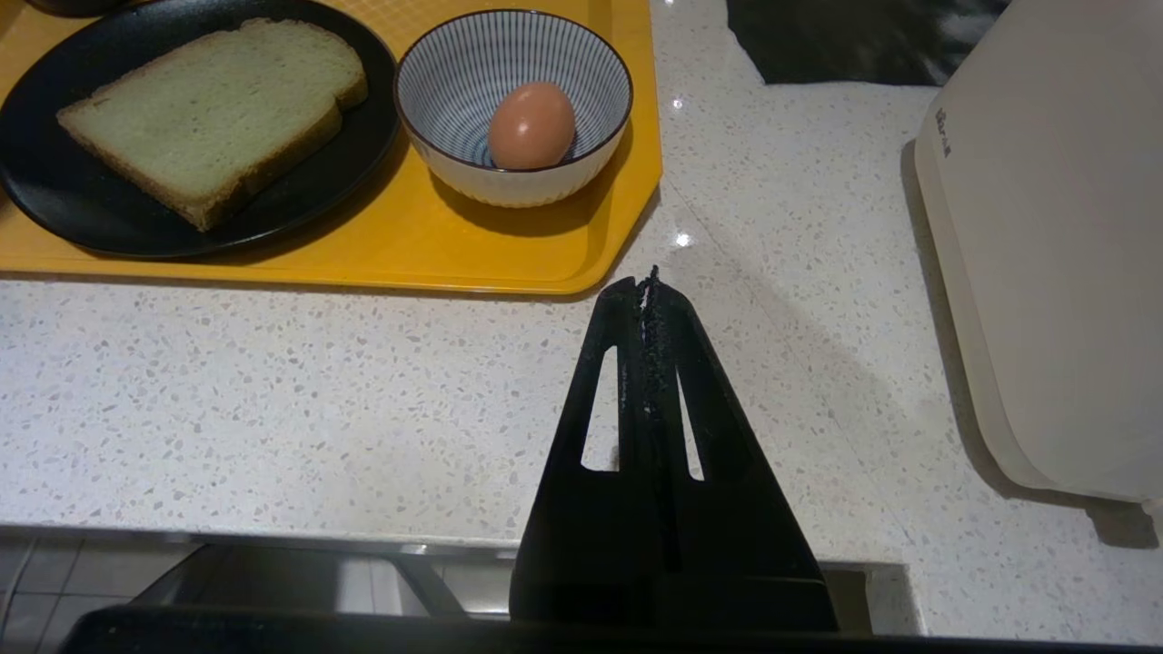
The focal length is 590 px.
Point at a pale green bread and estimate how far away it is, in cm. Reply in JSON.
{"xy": [220, 114], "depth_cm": 30.4}
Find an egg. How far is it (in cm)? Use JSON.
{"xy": [531, 128], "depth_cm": 29.1}
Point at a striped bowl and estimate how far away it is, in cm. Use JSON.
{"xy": [494, 51], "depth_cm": 31.6}
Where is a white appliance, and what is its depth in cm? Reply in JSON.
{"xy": [1039, 142], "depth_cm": 23.8}
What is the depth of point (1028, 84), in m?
0.247
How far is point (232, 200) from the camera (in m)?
0.288
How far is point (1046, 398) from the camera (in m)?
0.223
